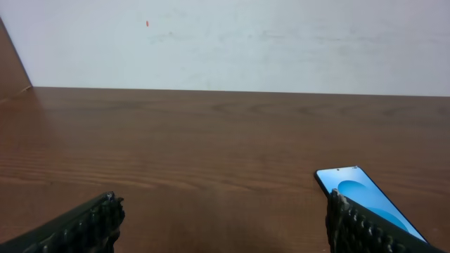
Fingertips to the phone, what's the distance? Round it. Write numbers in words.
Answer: twenty-nine centimetres
